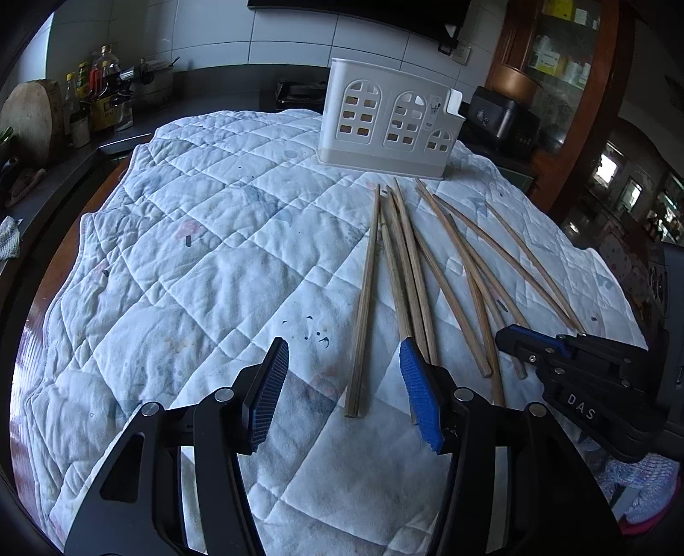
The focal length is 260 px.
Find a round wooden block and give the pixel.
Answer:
(30, 119)

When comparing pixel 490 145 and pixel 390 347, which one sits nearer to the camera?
pixel 390 347

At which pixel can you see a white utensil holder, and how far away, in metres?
[384, 119], 0.283 metres

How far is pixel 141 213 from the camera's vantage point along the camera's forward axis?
8.05 inches

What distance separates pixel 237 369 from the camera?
0.13m

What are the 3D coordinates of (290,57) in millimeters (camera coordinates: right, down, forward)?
(-220, -882, 769)

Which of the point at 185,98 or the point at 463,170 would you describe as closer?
the point at 463,170

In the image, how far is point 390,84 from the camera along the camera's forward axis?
0.810ft

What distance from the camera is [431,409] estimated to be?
0.225 feet

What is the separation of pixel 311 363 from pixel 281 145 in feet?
1.08

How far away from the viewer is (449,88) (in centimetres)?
25.4

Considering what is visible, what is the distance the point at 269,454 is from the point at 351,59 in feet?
4.08

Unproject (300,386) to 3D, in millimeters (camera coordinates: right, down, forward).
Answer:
(-24, 60, 134)

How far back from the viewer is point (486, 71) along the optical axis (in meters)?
0.94

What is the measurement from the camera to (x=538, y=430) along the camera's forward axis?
49 mm

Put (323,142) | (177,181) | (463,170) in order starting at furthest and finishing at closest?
(463,170) → (323,142) → (177,181)

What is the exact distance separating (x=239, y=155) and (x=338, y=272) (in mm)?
244

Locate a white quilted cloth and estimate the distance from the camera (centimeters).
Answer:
(192, 256), 18.0 centimeters

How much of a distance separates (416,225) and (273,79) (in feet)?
3.23

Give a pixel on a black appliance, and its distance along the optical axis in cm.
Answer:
(499, 115), 76.4 cm

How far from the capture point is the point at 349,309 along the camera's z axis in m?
0.17
